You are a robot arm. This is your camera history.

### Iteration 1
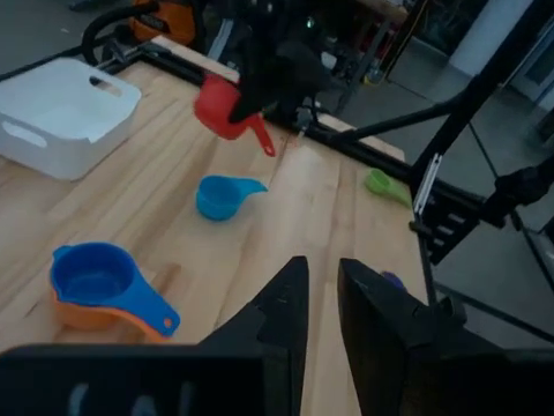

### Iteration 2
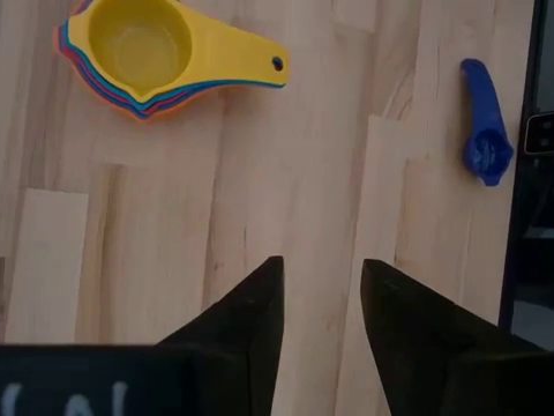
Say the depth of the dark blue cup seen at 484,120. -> around 0.4 meters
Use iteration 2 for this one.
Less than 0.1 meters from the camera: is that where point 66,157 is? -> nope
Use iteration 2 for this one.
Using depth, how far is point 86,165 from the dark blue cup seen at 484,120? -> around 0.4 meters
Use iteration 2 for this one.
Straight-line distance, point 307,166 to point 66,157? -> around 0.2 meters
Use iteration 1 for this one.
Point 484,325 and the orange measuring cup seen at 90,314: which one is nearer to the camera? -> the orange measuring cup seen at 90,314
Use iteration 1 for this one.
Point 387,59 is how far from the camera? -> around 4.1 meters
